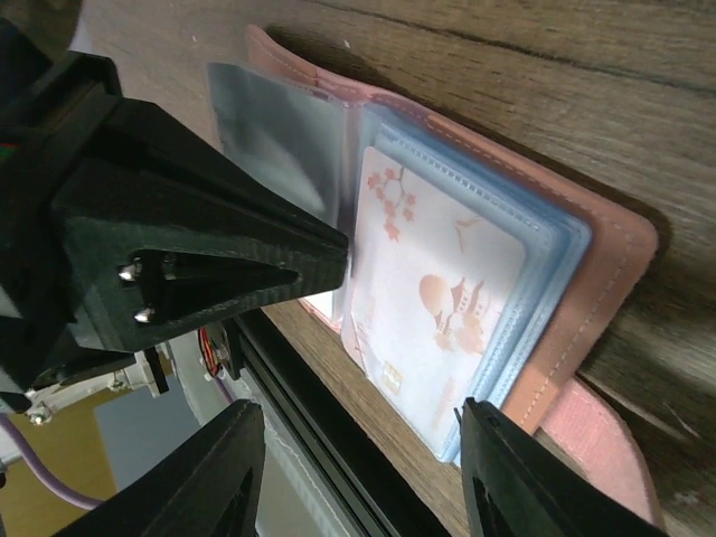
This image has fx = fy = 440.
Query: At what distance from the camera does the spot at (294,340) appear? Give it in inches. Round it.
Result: Its depth is about 10 inches.
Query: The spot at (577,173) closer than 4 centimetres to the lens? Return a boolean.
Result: false
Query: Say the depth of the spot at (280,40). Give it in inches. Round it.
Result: Close to 6 inches.
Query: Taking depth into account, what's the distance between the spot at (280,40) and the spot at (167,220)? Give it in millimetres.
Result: roughly 87 millimetres
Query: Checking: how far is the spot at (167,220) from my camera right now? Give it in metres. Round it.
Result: About 0.11 metres from the camera.
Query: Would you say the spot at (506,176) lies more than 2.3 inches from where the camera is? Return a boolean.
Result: true
